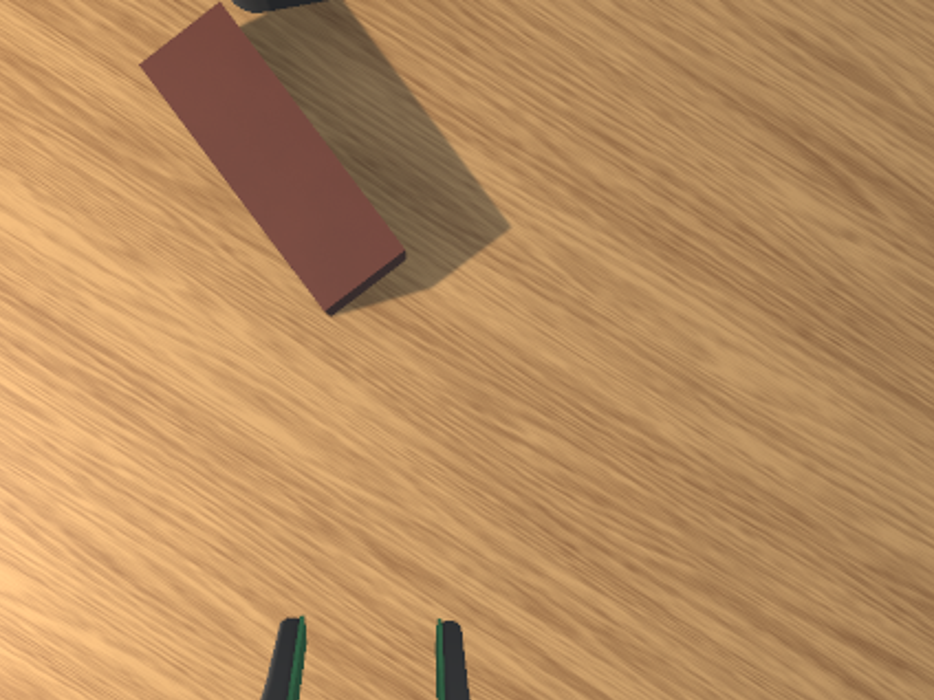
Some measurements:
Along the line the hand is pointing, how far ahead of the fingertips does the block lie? ~19.1 cm
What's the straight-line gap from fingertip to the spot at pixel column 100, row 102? ~25.7 cm
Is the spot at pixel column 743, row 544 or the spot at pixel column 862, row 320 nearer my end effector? the spot at pixel column 743, row 544
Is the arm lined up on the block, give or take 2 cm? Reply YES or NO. NO
